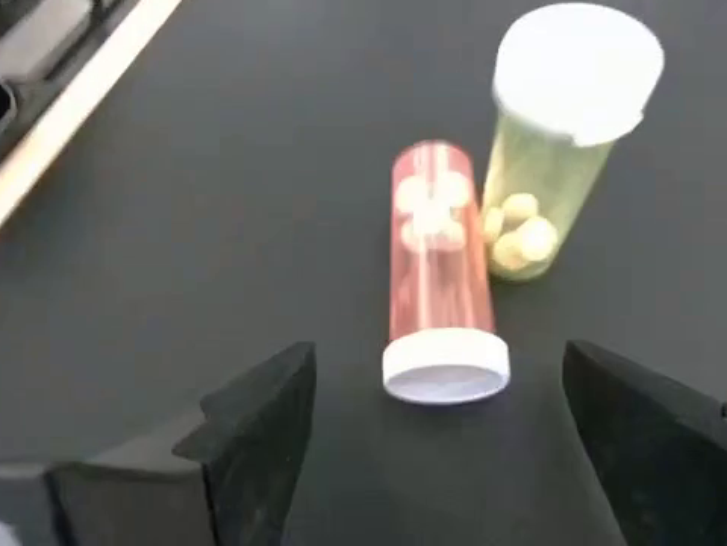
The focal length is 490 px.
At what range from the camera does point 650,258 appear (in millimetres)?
132

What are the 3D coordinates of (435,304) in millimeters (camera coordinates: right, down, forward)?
(15, 7, 103)

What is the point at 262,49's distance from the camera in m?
0.189

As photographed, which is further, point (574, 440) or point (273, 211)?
point (273, 211)

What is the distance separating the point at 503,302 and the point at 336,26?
0.432ft

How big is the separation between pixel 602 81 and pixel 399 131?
3.45 inches

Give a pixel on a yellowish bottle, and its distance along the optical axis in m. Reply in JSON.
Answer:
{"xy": [558, 140], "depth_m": 0.083}

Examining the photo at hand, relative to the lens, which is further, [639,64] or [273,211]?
[273,211]

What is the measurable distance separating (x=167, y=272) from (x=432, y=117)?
0.097 meters

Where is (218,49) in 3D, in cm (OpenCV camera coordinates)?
(-5.5, -8.5, 19.1)

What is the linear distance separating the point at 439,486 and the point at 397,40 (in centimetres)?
15.7

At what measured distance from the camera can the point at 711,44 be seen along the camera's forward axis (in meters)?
0.174

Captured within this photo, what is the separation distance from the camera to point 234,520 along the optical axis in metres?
0.066

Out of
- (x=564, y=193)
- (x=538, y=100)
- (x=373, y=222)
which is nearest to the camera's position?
(x=538, y=100)

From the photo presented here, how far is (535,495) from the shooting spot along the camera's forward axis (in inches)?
4.14

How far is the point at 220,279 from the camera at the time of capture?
0.139 metres

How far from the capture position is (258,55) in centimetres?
18.7

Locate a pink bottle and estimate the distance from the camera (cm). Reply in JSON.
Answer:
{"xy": [438, 272], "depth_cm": 10.7}

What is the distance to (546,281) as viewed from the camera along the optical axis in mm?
131
